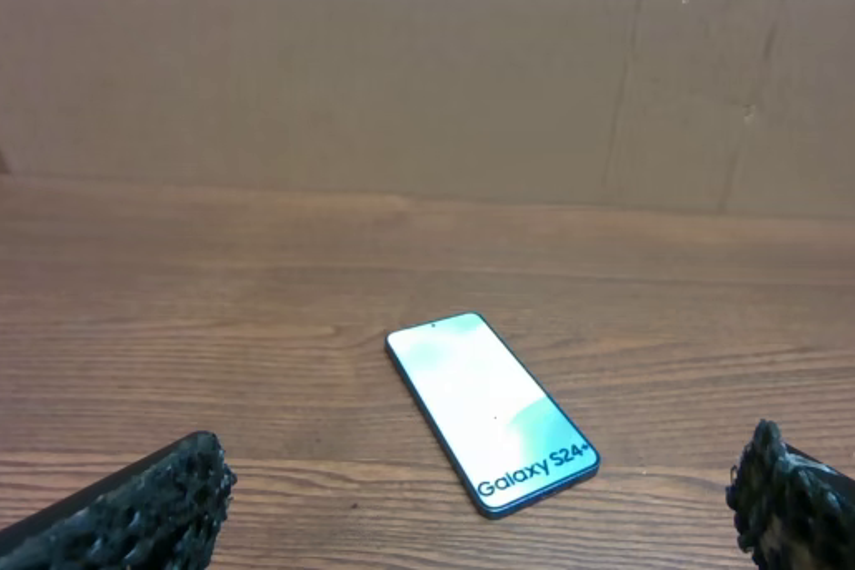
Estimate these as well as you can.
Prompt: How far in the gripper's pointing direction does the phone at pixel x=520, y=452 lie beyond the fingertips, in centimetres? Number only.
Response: 15.1

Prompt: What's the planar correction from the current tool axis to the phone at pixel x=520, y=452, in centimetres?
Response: right: 1.6 and down: 14.7

